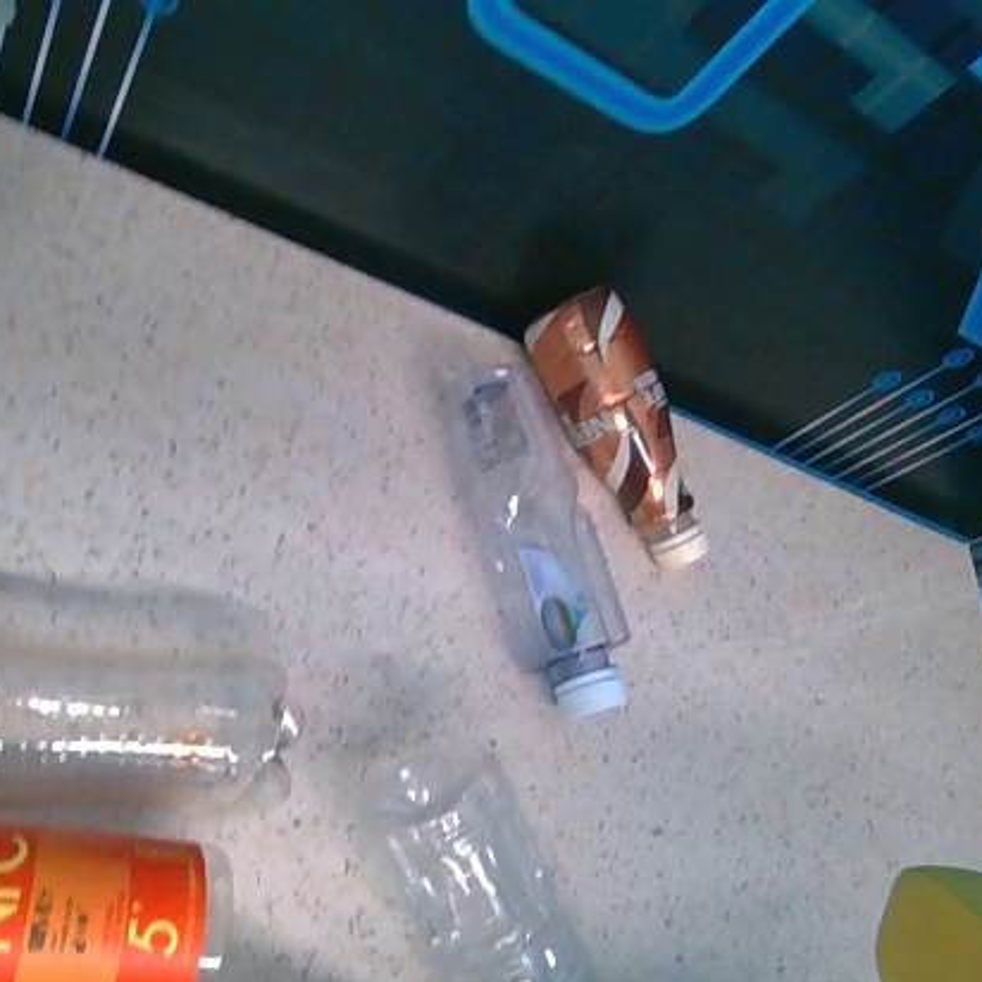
Turned upside down, would this picture show the red-labelled bottle at column 1, row 716 on the gripper's right?
Answer: yes
If a perception system reported the orange-labelled bottle at column 72, row 921's side relative to the gripper in the camera view without error, which side would it report, left or right?
Answer: left
Which side should I shove the orange-labelled bottle at column 72, row 921 from, right or left, so it slides out of the frame across the more distant side edge?
Answer: left
